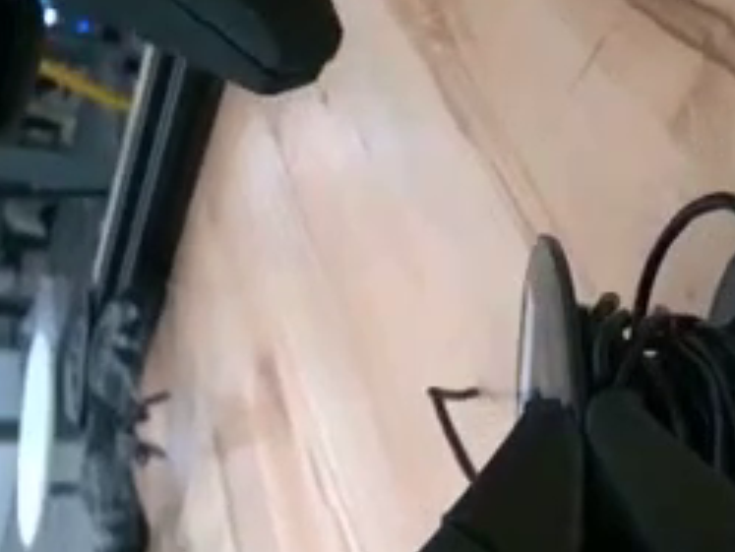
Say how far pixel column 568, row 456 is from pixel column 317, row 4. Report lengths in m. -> 0.067 m.
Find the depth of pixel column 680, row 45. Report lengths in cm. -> 17.5 cm.
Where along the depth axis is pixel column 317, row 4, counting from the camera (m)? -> 0.120 m.
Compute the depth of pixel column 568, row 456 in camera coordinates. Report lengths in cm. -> 8.2 cm.
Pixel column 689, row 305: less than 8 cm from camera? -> No.
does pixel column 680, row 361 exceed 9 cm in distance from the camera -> Yes.
